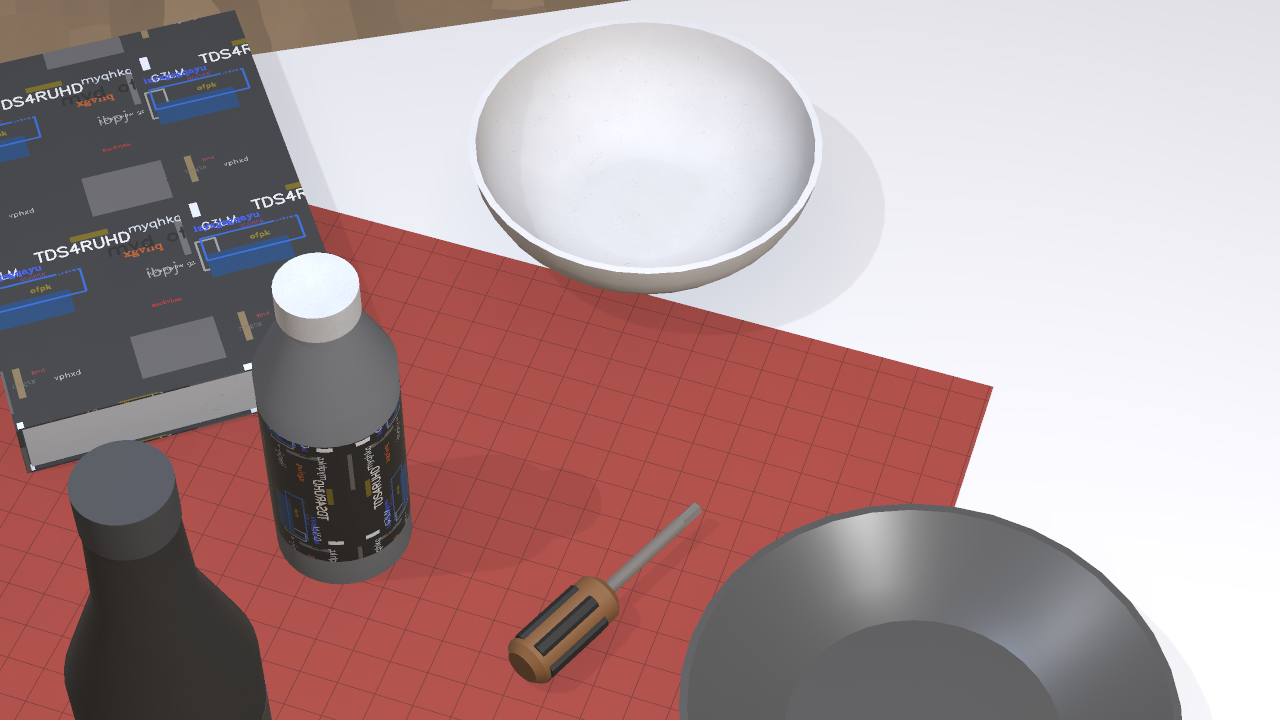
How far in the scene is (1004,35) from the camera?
47.20 inches

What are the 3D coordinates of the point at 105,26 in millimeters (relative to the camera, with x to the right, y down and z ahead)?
(-420, -262, 2077)

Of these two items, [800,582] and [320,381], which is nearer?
[320,381]

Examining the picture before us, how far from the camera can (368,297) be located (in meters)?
1.093

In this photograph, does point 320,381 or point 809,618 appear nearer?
point 320,381

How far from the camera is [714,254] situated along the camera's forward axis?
1105 mm

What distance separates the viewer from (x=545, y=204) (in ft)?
3.673

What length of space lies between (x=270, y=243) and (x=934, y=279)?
27.5 cm

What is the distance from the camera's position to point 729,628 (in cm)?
96.9

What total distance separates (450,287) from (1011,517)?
0.823ft

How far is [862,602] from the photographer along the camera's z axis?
99.2 cm

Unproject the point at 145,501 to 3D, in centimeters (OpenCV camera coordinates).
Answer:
(-13.9, 4.0, 74.1)

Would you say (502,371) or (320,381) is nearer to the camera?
(320,381)

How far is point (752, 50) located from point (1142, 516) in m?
0.261

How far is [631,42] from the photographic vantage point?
3.740ft

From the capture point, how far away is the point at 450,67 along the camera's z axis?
1180 mm

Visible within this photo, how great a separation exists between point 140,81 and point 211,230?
0.308ft

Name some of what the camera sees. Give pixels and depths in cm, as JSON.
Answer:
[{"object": "screwdriver", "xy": [581, 613], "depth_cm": 97.1}]
